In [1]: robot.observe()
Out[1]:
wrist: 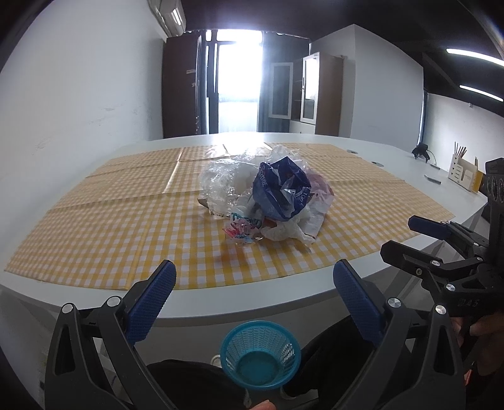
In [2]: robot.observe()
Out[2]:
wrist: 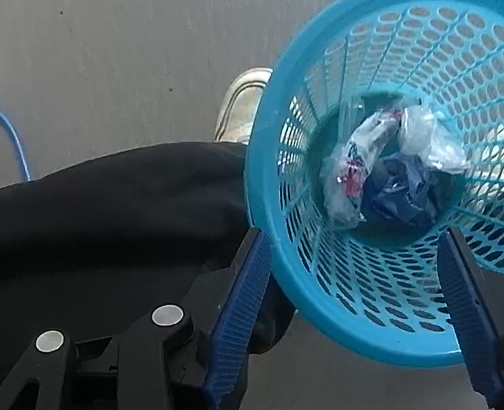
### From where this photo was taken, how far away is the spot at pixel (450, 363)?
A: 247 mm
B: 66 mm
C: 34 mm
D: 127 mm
A: 247 mm

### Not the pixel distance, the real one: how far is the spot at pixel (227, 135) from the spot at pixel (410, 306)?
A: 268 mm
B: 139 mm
A: 268 mm

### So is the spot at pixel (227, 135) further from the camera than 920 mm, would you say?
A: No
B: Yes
A: No

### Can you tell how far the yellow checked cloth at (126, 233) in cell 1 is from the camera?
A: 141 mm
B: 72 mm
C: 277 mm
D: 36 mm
C: 277 mm

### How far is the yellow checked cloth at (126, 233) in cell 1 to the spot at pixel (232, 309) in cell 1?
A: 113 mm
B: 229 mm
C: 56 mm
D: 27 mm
B: 229 mm

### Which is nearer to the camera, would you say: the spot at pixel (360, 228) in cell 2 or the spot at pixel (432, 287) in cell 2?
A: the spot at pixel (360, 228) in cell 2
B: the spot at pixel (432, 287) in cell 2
B: the spot at pixel (432, 287) in cell 2

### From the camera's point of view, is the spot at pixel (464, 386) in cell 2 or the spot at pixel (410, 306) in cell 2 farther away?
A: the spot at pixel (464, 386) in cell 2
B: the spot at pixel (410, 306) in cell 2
A: the spot at pixel (464, 386) in cell 2

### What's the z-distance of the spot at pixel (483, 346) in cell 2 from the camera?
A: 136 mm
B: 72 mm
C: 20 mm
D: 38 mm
B: 72 mm

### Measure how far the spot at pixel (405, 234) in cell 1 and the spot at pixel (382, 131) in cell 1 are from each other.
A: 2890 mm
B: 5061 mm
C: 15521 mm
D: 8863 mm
A: 2890 mm

